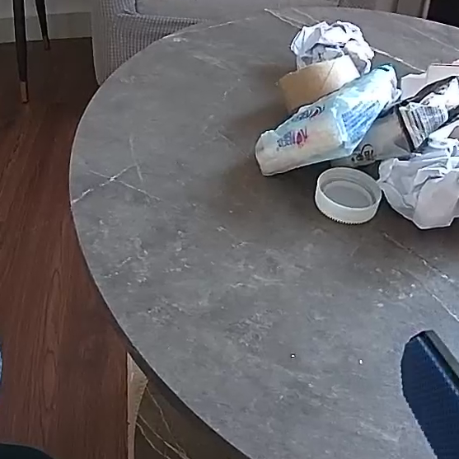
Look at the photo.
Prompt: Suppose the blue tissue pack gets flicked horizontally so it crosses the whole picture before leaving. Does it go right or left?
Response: Left

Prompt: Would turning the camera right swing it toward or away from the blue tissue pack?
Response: Toward

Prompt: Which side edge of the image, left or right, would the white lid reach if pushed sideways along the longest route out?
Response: Left

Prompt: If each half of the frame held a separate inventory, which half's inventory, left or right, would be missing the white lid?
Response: Left

